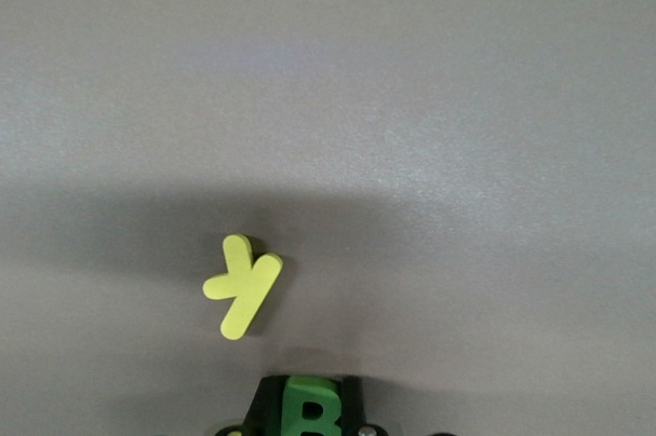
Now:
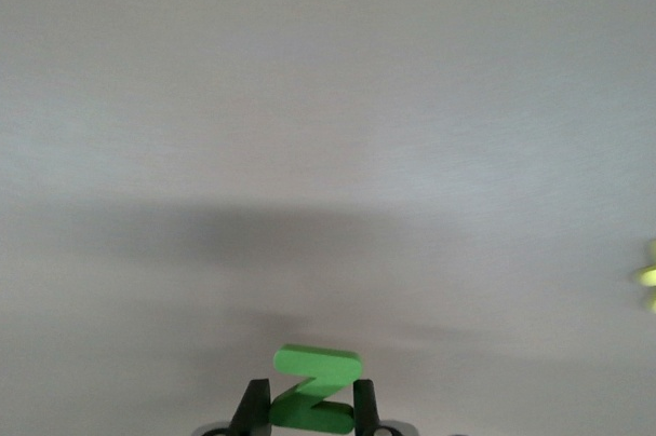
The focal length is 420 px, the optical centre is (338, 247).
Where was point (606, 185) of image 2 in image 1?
[158, 156]
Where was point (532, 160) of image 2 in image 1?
[51, 114]
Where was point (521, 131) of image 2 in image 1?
[33, 70]
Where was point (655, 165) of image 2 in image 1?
[222, 132]
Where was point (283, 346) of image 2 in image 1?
moved
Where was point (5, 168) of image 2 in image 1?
out of view
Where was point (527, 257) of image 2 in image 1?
[54, 255]
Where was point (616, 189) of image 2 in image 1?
[171, 163]
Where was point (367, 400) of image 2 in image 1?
on the gripper
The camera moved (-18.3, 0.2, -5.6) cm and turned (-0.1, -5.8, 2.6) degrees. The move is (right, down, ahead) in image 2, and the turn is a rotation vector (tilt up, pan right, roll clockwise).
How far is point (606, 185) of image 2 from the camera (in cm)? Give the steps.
In image 1: (158, 156)
Lens distortion: small
Corrected for the turn = (158, 156) rotated by (0.1, 5.8, -2.6) degrees = (203, 166)
Disparity in x = 203 - 606 = -403 px
Pixels from centre = 203 - 338 = -135 px
Depth = (focal length · move right - pixels from centre · move ahead) / disparity = (420 · (-18.3) - (-135) · (-5.6)) / (-403) = (-7686 - 756) / (-403) = -8442 / (-403) = 20.9 cm
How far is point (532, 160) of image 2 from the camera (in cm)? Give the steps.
In image 1: (51, 114)
Lens distortion: small
Corrected for the turn = (51, 114) rotated by (0.1, 5.8, -2.6) degrees = (104, 133)
Disparity in x = 104 - 532 = -428 px
Pixels from centre = 104 - 338 = -234 px
Depth = (focal length · move right - pixels from centre · move ahead) / disparity = (420 · (-18.3) - (-234) · (-5.6)) / (-428) = (-7686 - 1310.4) / (-428) = -8996.4 / (-428) = 21.0 cm
